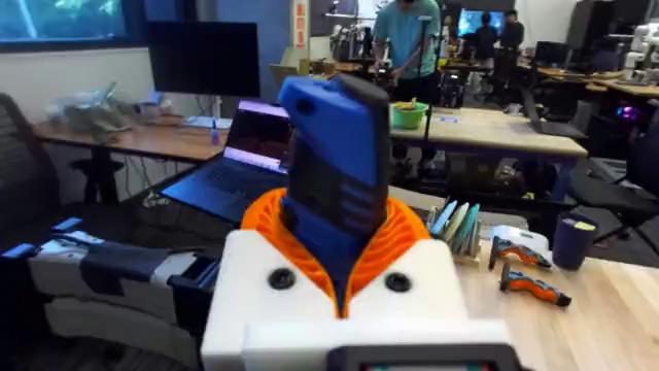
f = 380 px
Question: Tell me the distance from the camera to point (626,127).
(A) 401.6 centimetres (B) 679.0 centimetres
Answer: (A)

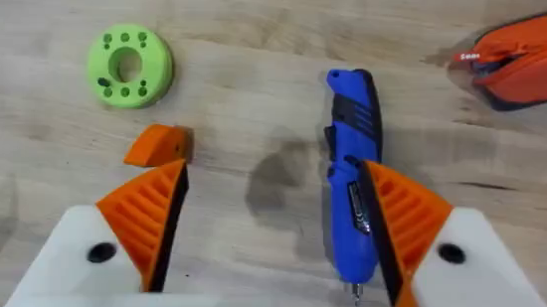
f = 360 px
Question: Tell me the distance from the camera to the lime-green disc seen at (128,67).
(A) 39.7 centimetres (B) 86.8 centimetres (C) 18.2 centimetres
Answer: (A)

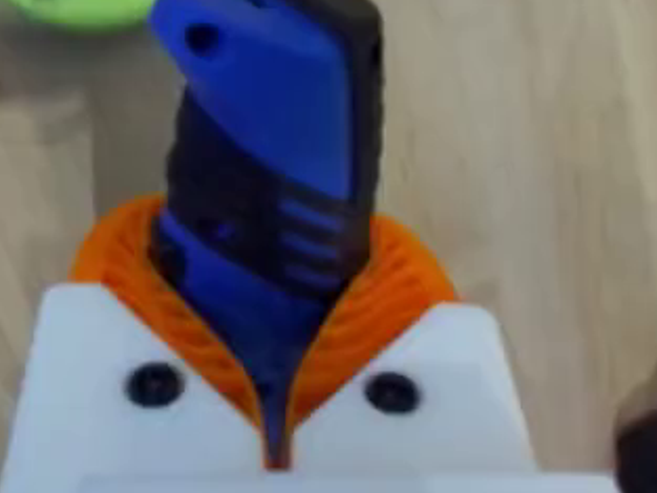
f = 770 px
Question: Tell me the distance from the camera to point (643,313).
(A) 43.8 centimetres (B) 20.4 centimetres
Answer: (A)

